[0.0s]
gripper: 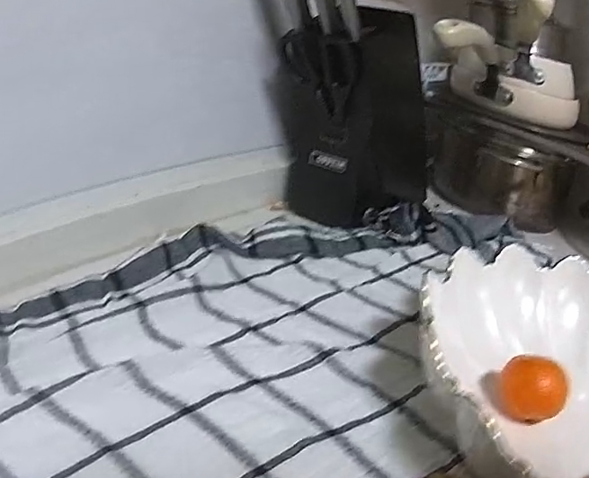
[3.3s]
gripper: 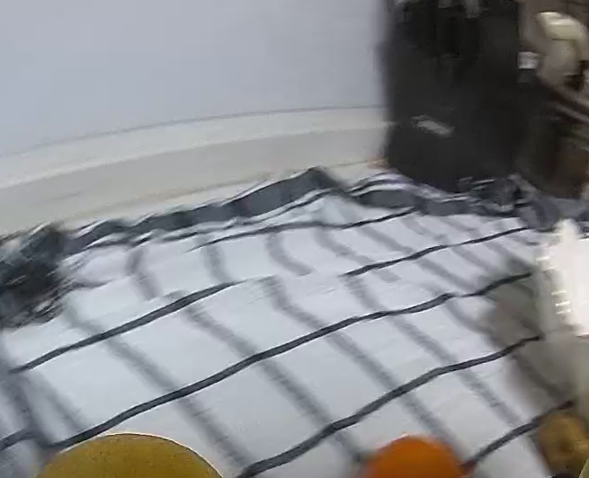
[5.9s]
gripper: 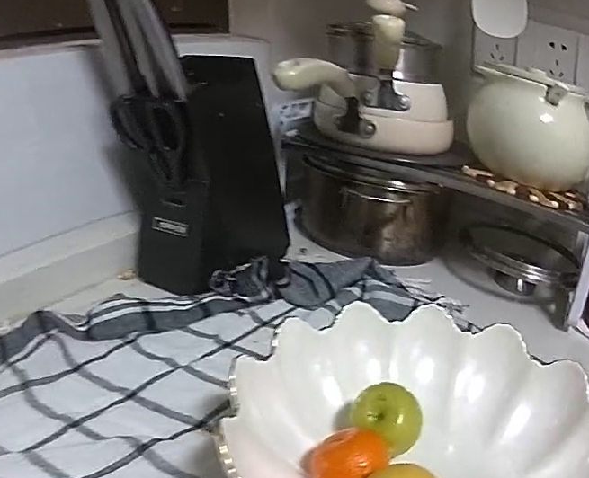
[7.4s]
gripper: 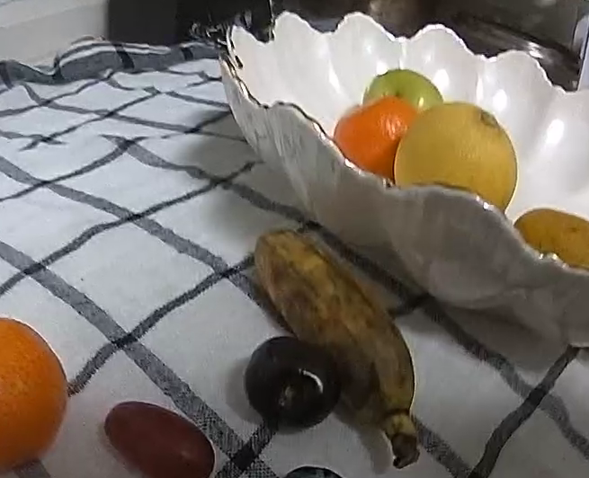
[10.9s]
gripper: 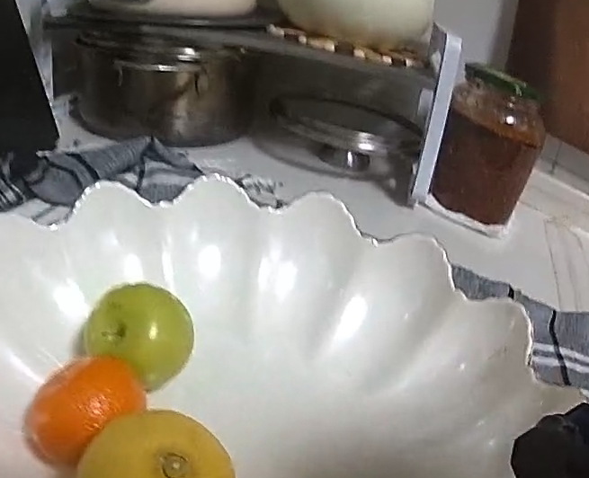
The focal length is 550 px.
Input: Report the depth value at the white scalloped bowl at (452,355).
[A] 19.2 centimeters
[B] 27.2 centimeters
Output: B
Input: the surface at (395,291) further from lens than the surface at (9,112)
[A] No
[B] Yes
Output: A
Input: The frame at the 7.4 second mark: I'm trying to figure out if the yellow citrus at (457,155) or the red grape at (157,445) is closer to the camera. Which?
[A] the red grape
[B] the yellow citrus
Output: A
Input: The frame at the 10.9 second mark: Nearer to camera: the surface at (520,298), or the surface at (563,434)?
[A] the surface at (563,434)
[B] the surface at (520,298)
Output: A
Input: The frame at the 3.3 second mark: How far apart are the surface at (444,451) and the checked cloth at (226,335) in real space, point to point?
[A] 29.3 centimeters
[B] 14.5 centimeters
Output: B
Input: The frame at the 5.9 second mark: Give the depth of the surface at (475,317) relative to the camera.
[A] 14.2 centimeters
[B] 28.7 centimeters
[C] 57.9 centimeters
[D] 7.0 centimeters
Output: C
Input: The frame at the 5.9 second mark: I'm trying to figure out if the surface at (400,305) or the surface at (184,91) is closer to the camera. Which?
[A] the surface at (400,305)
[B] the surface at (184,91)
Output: B
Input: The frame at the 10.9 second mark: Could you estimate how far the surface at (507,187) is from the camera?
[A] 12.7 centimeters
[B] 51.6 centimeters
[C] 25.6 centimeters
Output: B
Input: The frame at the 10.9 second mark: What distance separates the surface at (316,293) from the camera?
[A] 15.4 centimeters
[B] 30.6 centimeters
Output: B
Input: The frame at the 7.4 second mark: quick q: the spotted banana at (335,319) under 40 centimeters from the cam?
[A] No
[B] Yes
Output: B
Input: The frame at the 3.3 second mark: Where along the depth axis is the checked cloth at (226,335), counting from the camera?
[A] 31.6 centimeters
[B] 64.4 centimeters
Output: A
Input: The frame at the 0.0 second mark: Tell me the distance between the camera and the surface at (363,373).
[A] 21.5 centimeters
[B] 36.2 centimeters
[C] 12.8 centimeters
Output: B
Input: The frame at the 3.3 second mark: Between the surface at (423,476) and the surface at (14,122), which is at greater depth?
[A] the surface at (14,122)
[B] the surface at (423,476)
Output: A
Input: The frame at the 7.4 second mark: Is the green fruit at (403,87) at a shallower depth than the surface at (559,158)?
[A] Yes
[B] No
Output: A
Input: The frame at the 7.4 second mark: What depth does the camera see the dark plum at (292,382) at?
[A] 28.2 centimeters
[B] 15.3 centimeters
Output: B
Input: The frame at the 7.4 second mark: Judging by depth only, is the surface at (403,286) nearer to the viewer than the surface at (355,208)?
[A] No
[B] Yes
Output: A
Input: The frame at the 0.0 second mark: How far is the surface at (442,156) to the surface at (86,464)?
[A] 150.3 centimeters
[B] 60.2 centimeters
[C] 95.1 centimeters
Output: B
